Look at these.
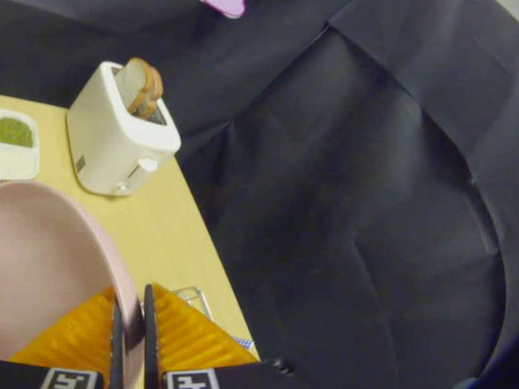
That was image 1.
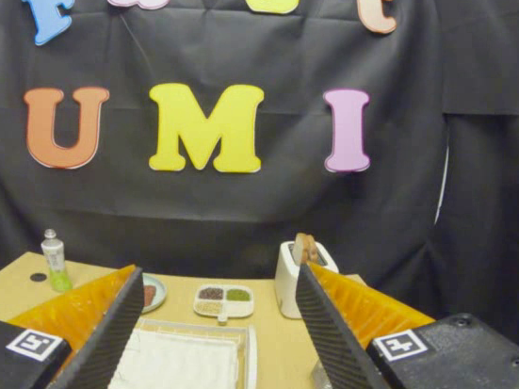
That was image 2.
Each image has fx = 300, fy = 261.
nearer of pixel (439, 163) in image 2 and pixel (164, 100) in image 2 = Pixel (164, 100) in image 2.
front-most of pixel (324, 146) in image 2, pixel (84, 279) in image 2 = Pixel (84, 279) in image 2.
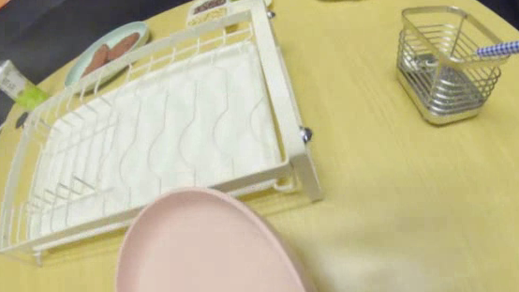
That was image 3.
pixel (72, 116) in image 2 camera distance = 0.797m.
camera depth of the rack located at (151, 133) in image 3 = 0.369m.
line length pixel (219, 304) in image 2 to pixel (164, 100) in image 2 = 0.688m.
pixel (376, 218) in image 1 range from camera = 0.851m.
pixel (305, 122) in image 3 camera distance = 0.314m.
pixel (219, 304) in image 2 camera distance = 0.744m.
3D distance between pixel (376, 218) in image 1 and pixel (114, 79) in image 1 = 0.794m.
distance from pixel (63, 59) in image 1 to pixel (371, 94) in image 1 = 0.842m.
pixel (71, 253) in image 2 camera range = 0.898m.
